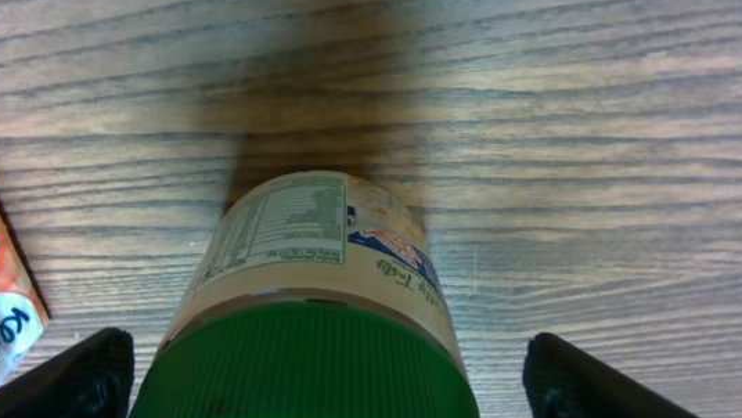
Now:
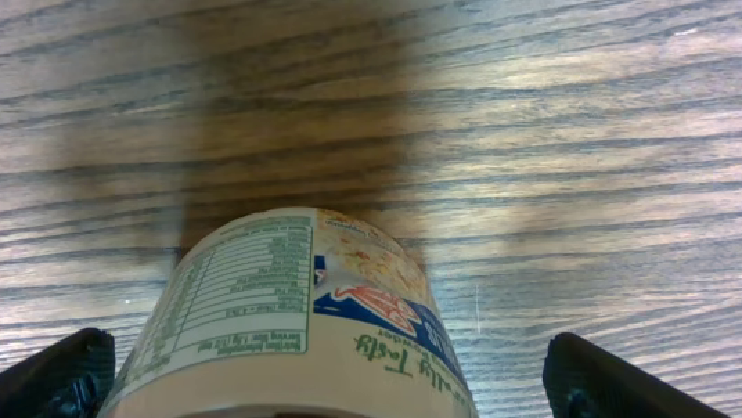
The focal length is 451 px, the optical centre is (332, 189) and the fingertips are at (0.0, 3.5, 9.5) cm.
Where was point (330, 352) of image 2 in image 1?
[360, 266]
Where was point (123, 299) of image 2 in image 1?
[189, 241]
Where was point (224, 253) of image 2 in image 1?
[277, 198]
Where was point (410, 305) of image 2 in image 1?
[415, 250]
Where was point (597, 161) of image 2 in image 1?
[580, 153]
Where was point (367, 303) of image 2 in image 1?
[385, 242]
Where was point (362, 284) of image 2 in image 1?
[381, 229]
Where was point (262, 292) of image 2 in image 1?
[310, 225]
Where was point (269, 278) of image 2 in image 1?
[314, 217]
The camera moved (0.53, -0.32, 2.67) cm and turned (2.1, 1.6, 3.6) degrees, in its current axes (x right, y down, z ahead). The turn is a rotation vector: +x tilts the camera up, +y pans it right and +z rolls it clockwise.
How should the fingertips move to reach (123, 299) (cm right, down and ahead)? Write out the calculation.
Same point in image 1: (189, 241)
Lens distortion: small
Corrected for the turn = (189, 241) rotated by (-2.1, -1.6, -3.6) degrees = (178, 268)
Parallax in x = 178 - 123 = 55 px
Pixels from centre = 178 - 332 = -154 px
Depth = (focal length * move right - pixels from centre * move ahead) / parallax = (451 * 0.53 - (-154) * 2.67) / 55 = (239.03 - (-411.18)) / 55 = 650.21 / 55 = 11.8 cm
Right of the camera = (x - centre x) * depth / focal length = (123 - 332) * 11.8 / 451 = -5.5 cm
Down from the camera = (y - centre y) * depth / focal length = (299 - 189) * 11.8 / 451 = 2.9 cm
From the fingertips = (right, down, depth) - fingertips = (-5.5, 2.9, 11.8) - (0.0, 3.5, 9.5) = (-5.5, -0.6, 2.3) cm
Between the fingers? no
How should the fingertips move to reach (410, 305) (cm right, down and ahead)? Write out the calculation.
Same point in image 1: (415, 250)
Lens distortion: small
Corrected for the turn = (415, 250) rotated by (-2.1, -1.6, -3.6) degrees = (407, 262)
Parallax in y = 262 - 305 = -43 px
Pixels from centre = 262 - 189 = 73 px
Depth = (focal length * move down - pixels from centre * move ahead) / parallax = (451 * (-0.32) - 73 * 2.67) / (-43) = (-144.32 - 194.91) / (-43) = -339.23 / (-43) = 7.9 cm
Right of the camera = (x - centre x) * depth / focal length = (410 - 332) * 7.9 / 451 = 1.4 cm
Down from the camera = (y - centre y) * depth / focal length = (305 - 189) * 7.9 / 451 = 2.0 cm
From the fingertips = (right, down, depth) - fingertips = (1.4, 2.0, 7.9) - (0.0, 3.5, 9.5) = (1.4, -1.5, -1.6) cm
Between the fingers? no
